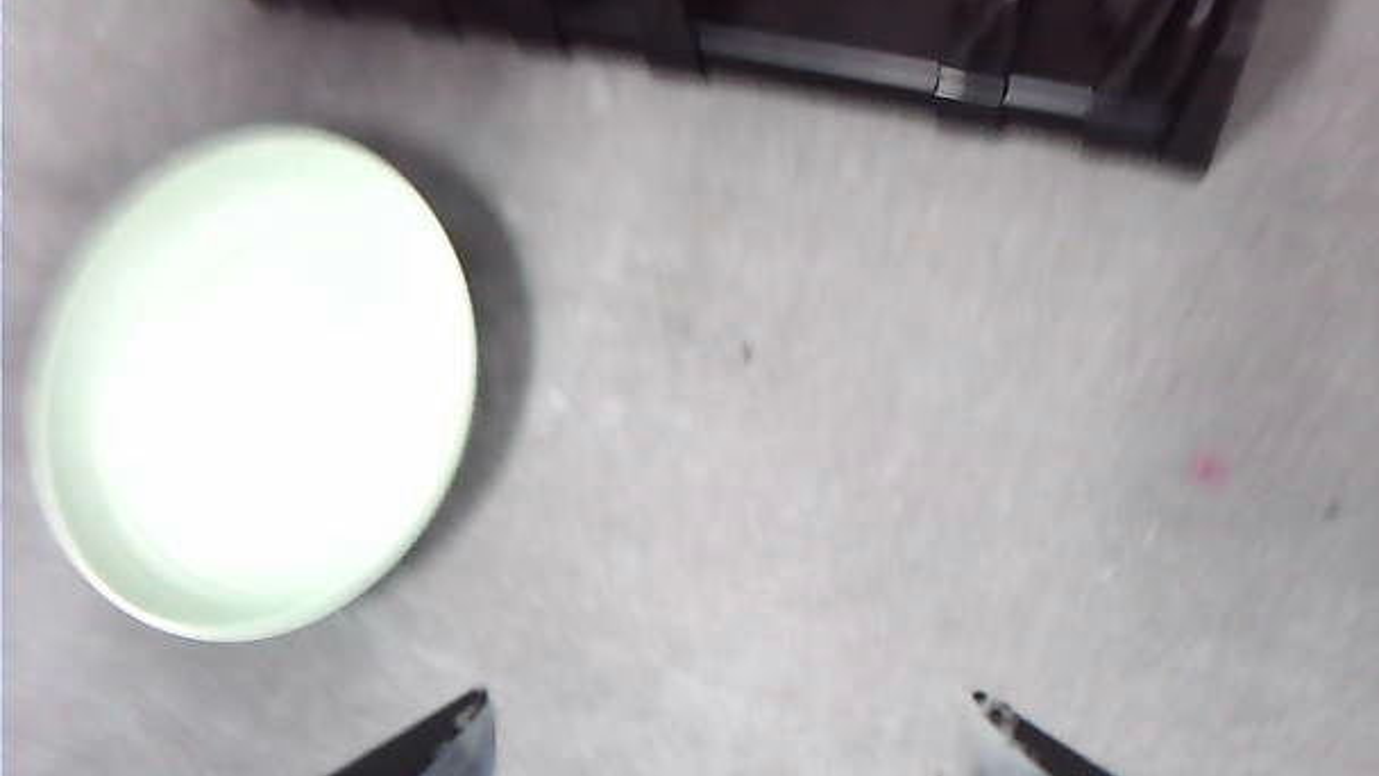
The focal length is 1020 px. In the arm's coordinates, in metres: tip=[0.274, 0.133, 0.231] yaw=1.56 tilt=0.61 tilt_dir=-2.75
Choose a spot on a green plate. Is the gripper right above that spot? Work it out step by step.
Green plate: at (252, 375)
Going straight down, the gripper lands at: (907, 712)
Error right in the picture: about -0.262 m
Error up in the picture: about 0.133 m
Picture right, in the arm's axes = (cos(yaw), sin(yaw)) = (cos(1.56), sin(1.56)) = (0.011, 1.000)
Picture up, in the arm's axes = (-sin(yaw), cos(yaw)) = (-1.000, 0.011)
Move = error right * picture right + error up * picture up = -0.262 * (0.011, 1.000) + 0.133 * (-1.000, 0.011) = (-0.136, -0.261) m
Goal = tip + move = (0.274, 0.133) + (-0.136, -0.261) = (0.138, -0.128) m
Length of the move = sqrt((-0.136)^2 + (-0.261)^2) = 0.294 m
Lined up (within 0.02 m)? 0.294 >= 0.02, so no
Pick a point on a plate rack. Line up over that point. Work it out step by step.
Plate rack: at (953, 55)
Going straight down, the gripper lands at: (907, 712)
Error right in the picture: about 0.022 m
Error up in the picture: about 0.221 m
Picture right, in the arm's axes = (cos(yaw), sin(yaw)) = (cos(1.56), sin(1.56)) = (0.011, 1.000)
Picture up, in the arm's axes = (-sin(yaw), cos(yaw)) = (-1.000, 0.011)
Move = error right * picture right + error up * picture up = 0.022 * (0.011, 1.000) + 0.221 * (-1.000, 0.011) = (-0.221, 0.024) m
Goal = tip + move = (0.274, 0.133) + (-0.221, 0.024) = (0.053, 0.157) m
Length of the move = sqrt((-0.221)^2 + 0.024^2) = 0.222 m
Lined up before moving (within 0.02 m)? 0.222 >= 0.02, so no
